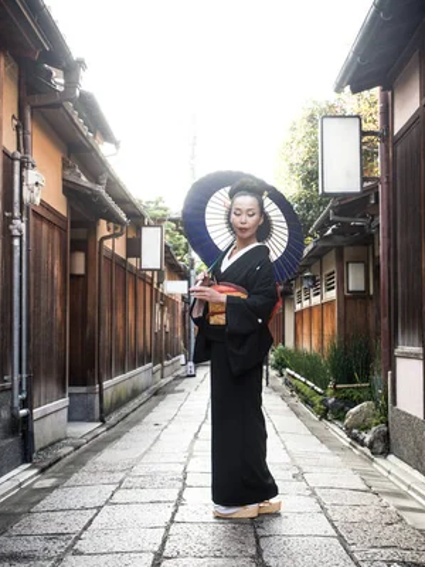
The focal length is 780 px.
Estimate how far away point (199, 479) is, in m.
7.754
